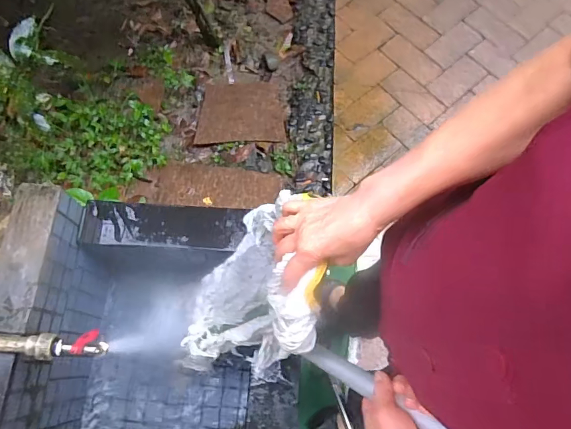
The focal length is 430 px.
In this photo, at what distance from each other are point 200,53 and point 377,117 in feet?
2.221

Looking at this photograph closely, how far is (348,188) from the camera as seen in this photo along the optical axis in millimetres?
1424

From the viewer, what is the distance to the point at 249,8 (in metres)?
1.654

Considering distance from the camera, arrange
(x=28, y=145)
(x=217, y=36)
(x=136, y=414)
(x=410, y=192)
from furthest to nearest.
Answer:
(x=217, y=36), (x=28, y=145), (x=136, y=414), (x=410, y=192)

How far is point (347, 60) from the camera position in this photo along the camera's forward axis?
1561mm

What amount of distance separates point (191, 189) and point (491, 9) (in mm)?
1323

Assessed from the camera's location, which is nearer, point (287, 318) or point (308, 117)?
point (287, 318)

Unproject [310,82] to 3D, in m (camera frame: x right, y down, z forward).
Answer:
(0.087, -0.481, 1.567)

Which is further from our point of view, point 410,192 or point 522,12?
point 522,12

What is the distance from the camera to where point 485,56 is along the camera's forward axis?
1.609 m

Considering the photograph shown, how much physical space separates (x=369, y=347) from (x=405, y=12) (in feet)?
4.012

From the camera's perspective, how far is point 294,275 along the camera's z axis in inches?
18.94

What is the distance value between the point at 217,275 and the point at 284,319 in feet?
1.059

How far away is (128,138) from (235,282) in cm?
93.1

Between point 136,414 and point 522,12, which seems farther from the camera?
point 522,12

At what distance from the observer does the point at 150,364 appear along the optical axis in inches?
45.91

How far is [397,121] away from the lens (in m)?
1.503

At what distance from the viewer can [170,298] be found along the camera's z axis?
1172 mm

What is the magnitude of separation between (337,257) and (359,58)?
1270 millimetres

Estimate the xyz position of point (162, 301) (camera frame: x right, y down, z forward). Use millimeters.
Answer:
(-334, 234, 1171)

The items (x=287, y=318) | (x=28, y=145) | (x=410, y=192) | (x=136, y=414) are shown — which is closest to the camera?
(x=410, y=192)

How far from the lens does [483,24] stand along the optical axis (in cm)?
164.3

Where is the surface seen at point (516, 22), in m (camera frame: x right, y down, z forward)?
(0.870, -0.728, 1.666)
